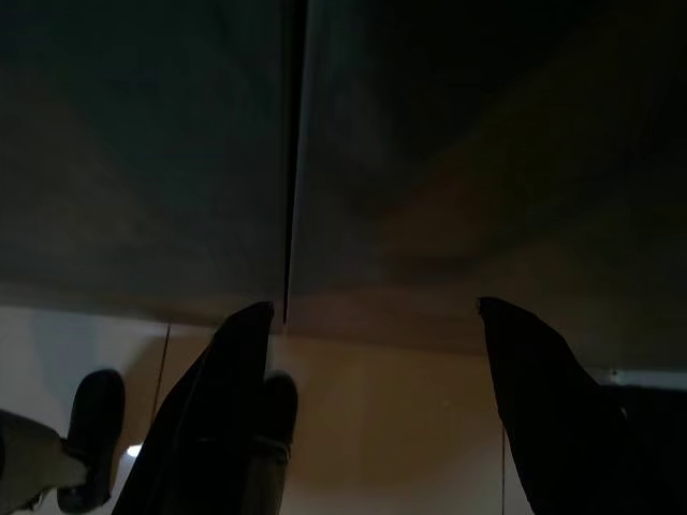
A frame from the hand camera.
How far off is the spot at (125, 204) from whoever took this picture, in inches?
4.9 inches.
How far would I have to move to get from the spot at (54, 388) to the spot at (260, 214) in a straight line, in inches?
25.6 inches.
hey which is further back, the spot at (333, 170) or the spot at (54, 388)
The spot at (54, 388).
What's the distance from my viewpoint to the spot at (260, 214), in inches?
5.8 inches.
